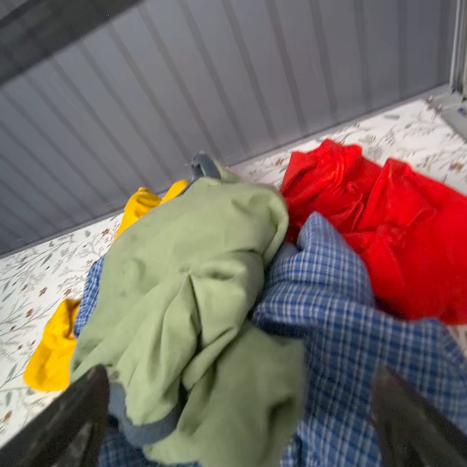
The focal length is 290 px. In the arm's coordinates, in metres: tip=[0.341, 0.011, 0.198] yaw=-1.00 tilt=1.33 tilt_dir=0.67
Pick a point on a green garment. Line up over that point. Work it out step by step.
Green garment: pixel (169, 331)
Going straight down, the gripper lands at: (299, 442)
Offset right in the picture ≈ -0.053 m
Offset up in the picture ≈ 0.042 m
Picture right, in the arm's axes = (cos(yaw), sin(yaw)) = (cos(-1.00), sin(-1.00)) = (0.540, -0.841)
Picture up, in the arm's axes = (-sin(yaw), cos(yaw)) = (0.841, 0.540)
Move = offset right · picture right + offset up · picture up = -0.053 · (0.540, -0.841) + 0.042 · (0.841, 0.540) = (0.007, 0.067) m
Goal = tip + move = (0.341, 0.011) + (0.007, 0.067) = (0.348, 0.078) m
Distance to move = √(0.007² + 0.067²) = 0.067 m
Lined up already (within 0.02 m)? 0.067 ≥ 0.02, so no
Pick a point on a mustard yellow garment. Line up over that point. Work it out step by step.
Mustard yellow garment: pixel (45, 373)
Going straight down, the gripper lands at: (299, 442)
Offset right in the picture ≈ -0.353 m
Offset up in the picture ≈ 0.121 m
Picture right, in the arm's axes = (cos(yaw), sin(yaw)) = (cos(-1.00), sin(-1.00)) = (0.540, -0.841)
Picture up, in the arm's axes = (-sin(yaw), cos(yaw)) = (0.841, 0.540)
Move = offset right · picture right + offset up · picture up = -0.353 · (0.540, -0.841) + 0.121 · (0.841, 0.540) = (-0.089, 0.362) m
Goal = tip + move = (0.341, 0.011) + (-0.089, 0.362) = (0.252, 0.373) m
Distance to move = √((-0.089)² + 0.362²) = 0.373 m
Lined up already (within 0.02 m)? 0.373 ≥ 0.02, so no
